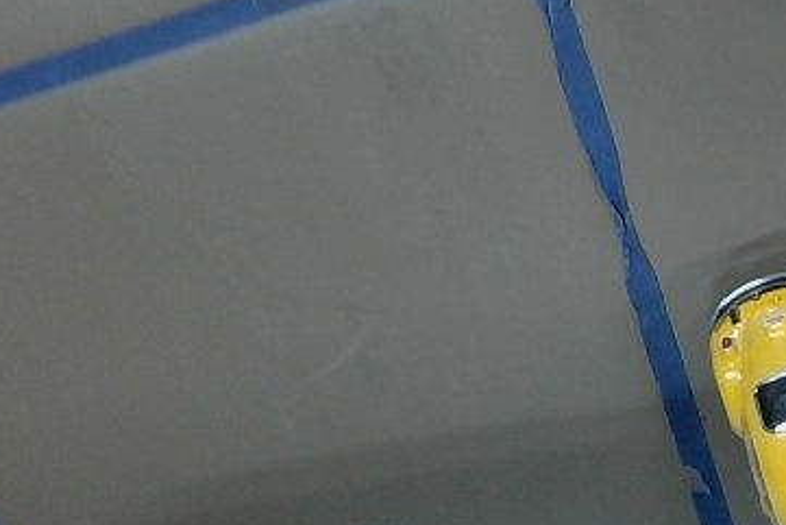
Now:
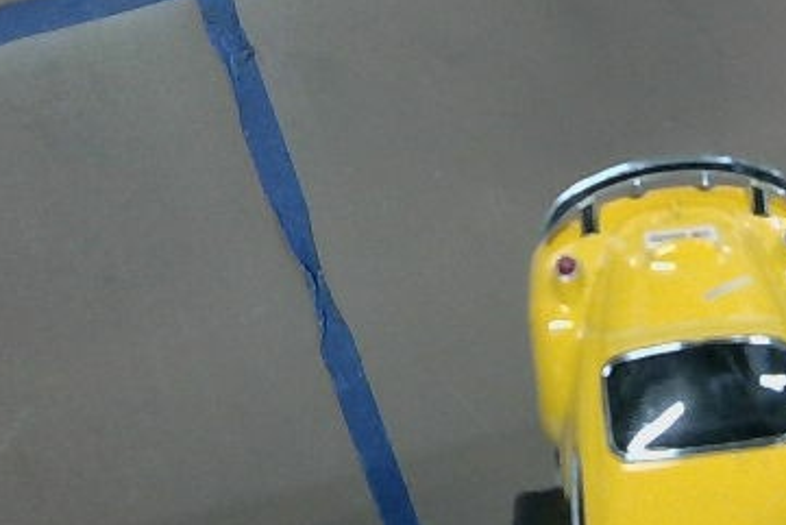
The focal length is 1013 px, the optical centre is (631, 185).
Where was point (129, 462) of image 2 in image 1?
[457, 375]
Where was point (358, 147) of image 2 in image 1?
[665, 93]
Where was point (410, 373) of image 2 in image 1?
[708, 314]
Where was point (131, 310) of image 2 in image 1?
[459, 240]
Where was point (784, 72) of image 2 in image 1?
out of view
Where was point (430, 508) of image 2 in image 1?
[723, 442]
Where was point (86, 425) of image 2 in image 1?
[421, 339]
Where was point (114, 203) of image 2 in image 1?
[444, 142]
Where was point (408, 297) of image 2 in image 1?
[709, 242]
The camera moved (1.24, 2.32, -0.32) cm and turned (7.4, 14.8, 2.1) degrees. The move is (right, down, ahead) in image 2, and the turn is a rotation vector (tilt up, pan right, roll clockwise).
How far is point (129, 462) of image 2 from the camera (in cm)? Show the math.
Match in image 1: (457, 375)
Lens distortion: small
Corrected for the turn = (457, 375) rotated by (-7.4, -14.8, -2.1) degrees = (167, 550)
Disparity in y = 550 - 462 = 88 px
Pixels from centre = 550 - 185 = 365 px
Depth = (focal length · move down - pixels from centre · move ahead) / disparity = (1013 · 2.32 - 365 · (-0.32)) / 88 = (2350.16 - (-116.8)) / 88 = 2466.96 / 88 = 28.0 cm
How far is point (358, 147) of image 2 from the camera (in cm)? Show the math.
Match in image 1: (665, 93)
Lens distortion: small
Corrected for the turn = (665, 93) rotated by (-7.4, -14.8, -2.1) degrees = (398, 228)
Disparity in y = 228 - 147 = 81 px
Pixels from centre = 228 - 185 = 43 px
Depth = (focal length · move down - pixels from centre · move ahead) / disparity = (1013 · 2.32 - 43 · (-0.32)) / 81 = (2350.16 - (-13.76)) / 81 = 2363.92 / 81 = 29.2 cm
